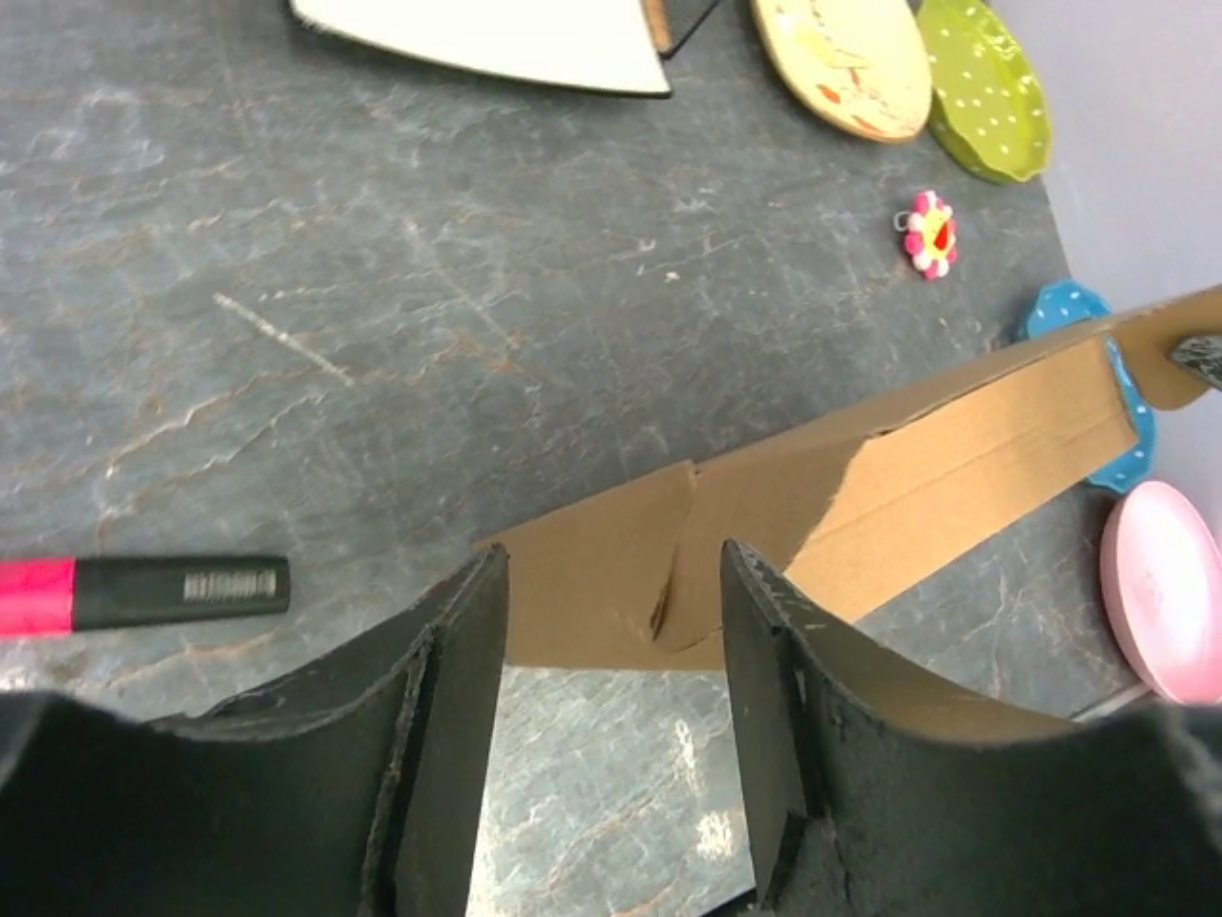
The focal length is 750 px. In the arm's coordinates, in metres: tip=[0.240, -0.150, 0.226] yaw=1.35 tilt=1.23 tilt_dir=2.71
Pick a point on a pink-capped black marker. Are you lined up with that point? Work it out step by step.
Pink-capped black marker: pixel (62, 593)
Spot straight below the gripper: (373, 629)
Error right in the image ~ -0.112 m
Error up in the image ~ 0.007 m
Image right, in the arm's axes = (cos(yaw), sin(yaw)) = (cos(1.35), sin(1.35)) = (0.219, 0.976)
Image up, in the arm's axes = (-sin(yaw), cos(yaw)) = (-0.976, 0.219)
Move = error right * image right + error up * image up = -0.112 * (0.219, 0.976) + 0.007 * (-0.976, 0.219) = (-0.031, -0.108) m
Goal = tip + move = (0.240, -0.150) + (-0.031, -0.108) = (0.209, -0.258) m
Distance to move = sqrt((-0.031)**2 + (-0.108)**2) = 0.112 m
Lined up (within 0.02 m)? 0.112 >= 0.02, so no
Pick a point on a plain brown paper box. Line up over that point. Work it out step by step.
Plain brown paper box: pixel (860, 501)
Spot straight below the gripper: (373, 629)
Error right in the image ~ 0.107 m
Error up in the image ~ 0.030 m
Image right, in the arm's axes = (cos(yaw), sin(yaw)) = (cos(1.35), sin(1.35)) = (0.219, 0.976)
Image up, in the arm's axes = (-sin(yaw), cos(yaw)) = (-0.976, 0.219)
Move = error right * image right + error up * image up = 0.107 * (0.219, 0.976) + 0.030 * (-0.976, 0.219) = (-0.006, 0.111) m
Goal = tip + move = (0.240, -0.150) + (-0.006, 0.111) = (0.234, -0.039) m
Distance to move = sqrt((-0.006)**2 + 0.111**2) = 0.111 m
Lined up before moving (within 0.02 m)? 0.111 >= 0.02, so no
